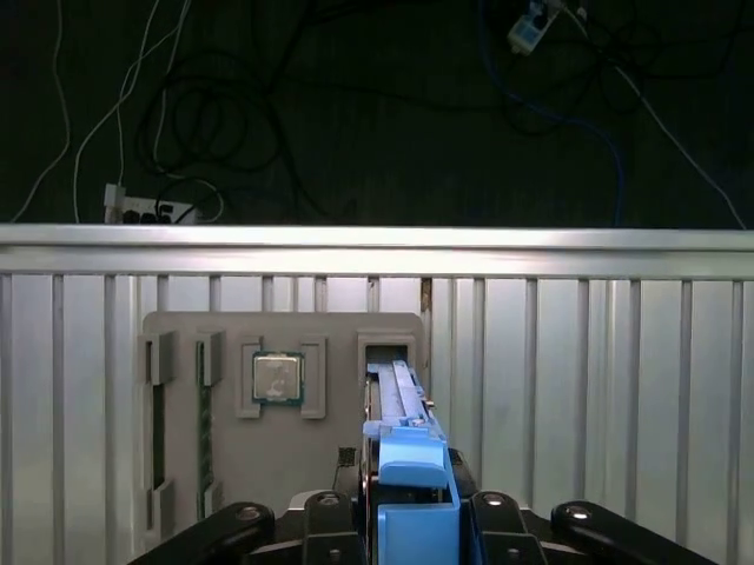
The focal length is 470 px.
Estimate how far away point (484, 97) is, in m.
1.174
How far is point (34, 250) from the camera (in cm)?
34.9
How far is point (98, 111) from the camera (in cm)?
118.6
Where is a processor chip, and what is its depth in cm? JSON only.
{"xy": [278, 373], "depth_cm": 33.1}
